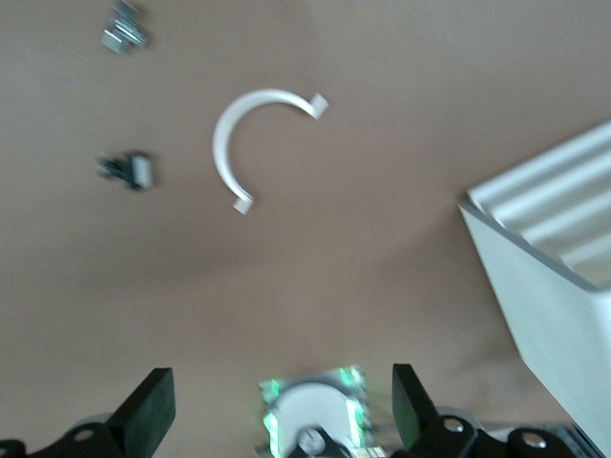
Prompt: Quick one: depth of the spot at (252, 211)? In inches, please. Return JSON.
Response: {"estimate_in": 22.0}

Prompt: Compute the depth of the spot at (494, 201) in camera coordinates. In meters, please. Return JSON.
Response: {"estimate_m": 0.554}

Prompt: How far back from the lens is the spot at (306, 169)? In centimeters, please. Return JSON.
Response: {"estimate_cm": 54.2}

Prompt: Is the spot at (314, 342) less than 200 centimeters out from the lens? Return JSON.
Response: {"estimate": true}

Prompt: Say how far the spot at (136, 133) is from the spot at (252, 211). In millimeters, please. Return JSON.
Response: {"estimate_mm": 193}

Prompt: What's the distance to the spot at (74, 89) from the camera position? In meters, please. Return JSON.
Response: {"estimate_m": 0.483}

